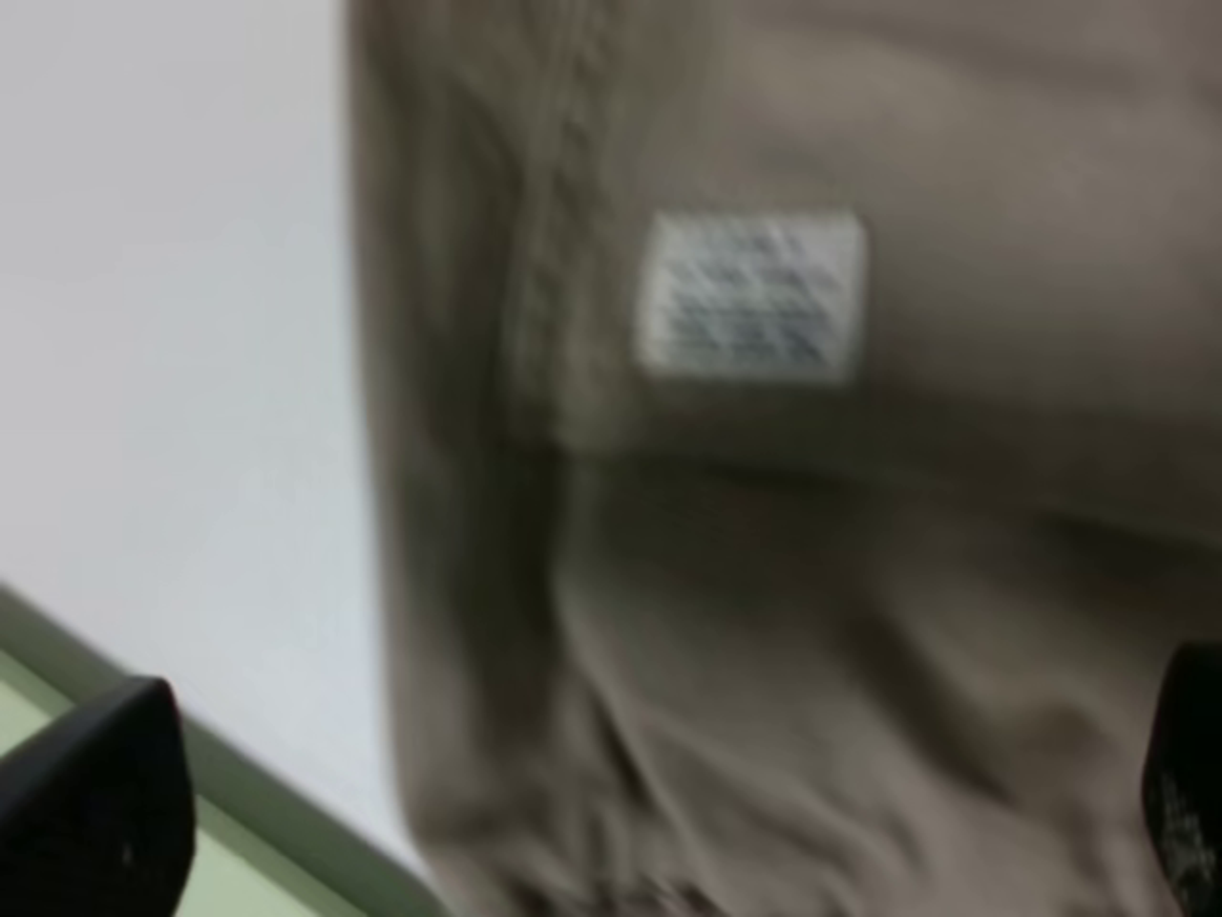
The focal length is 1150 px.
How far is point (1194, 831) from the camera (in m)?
0.11
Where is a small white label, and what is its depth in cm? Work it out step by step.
Location: (749, 297)
Edges: (643, 289), (861, 300)
Size in pixels = √((861 - 643)² + (300 - 289)²) = 218 px
Actual size ≈ 3.2 cm
Depth = focal length · actual size / size in pixels = 1150 · 3.2 / 218 = 16.9 cm
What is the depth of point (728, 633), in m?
0.17
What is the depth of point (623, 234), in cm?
17.3
